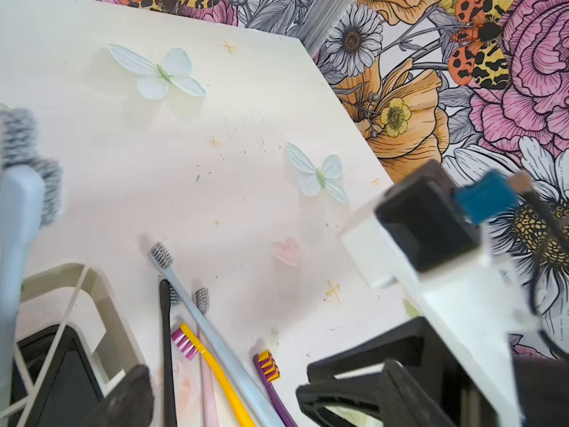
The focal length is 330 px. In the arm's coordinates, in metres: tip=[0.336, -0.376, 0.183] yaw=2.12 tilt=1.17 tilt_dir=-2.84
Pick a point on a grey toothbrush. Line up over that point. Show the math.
Grey toothbrush: pixel (251, 395)
Going straight down, the gripper lands at: (135, 425)
Offset right in the picture ≈ 0.086 m
Offset up in the picture ≈ 0.021 m
Picture right, in the arm's axes = (cos(yaw), sin(yaw)) = (cos(2.12), sin(2.12)) = (-0.522, 0.853)
Picture up, in the arm's axes = (-sin(yaw), cos(yaw)) = (-0.853, -0.522)
Move = offset right × picture right + offset up × picture up = 0.086 × (-0.522, 0.853) + 0.021 × (-0.853, -0.522) = (-0.063, 0.062) m
Goal = tip + move = (0.336, -0.376) + (-0.063, 0.062) = (0.273, -0.314) m
Distance to move = √((-0.063)² + 0.062²) = 0.088 m
Lined up before moving (within 0.02 m)? 0.088 ≥ 0.02, so no
